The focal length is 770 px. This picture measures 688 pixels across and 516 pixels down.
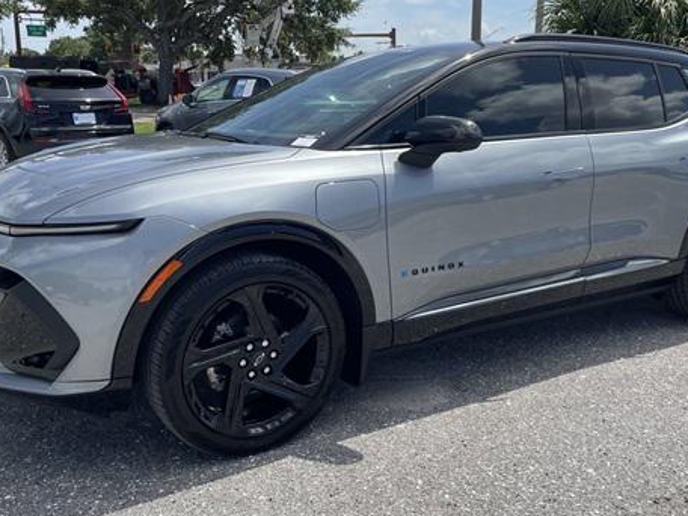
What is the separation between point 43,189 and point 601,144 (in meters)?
2.60

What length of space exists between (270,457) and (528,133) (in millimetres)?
1890

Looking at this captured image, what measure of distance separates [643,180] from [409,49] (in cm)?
139

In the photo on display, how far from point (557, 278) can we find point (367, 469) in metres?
1.42

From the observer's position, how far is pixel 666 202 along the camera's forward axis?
4035 mm

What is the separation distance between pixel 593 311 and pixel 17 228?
350 cm

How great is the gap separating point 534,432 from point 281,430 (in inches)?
41.9

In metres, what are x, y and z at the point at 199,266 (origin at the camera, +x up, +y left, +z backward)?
(-0.03, 0.52, -2.79)

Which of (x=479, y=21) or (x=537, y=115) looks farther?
(x=479, y=21)

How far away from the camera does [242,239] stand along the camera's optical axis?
282 centimetres

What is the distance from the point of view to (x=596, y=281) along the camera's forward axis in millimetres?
3866

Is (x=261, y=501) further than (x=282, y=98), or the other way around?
(x=282, y=98)

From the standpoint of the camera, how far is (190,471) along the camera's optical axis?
2.94 meters

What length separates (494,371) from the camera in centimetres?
388

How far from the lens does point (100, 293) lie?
8.61 ft

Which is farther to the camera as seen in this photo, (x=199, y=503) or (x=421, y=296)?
(x=421, y=296)

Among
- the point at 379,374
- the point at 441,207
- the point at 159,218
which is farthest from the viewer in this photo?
the point at 379,374

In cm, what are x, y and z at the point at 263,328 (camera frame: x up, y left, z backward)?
(-27, 31, -293)

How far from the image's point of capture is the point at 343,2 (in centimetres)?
3217

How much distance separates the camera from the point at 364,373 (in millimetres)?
3268

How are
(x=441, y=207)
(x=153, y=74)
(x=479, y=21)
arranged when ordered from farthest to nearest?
(x=153, y=74), (x=479, y=21), (x=441, y=207)

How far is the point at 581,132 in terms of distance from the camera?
377cm

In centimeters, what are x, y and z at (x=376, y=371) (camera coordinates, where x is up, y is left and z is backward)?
(-58, -17, -392)
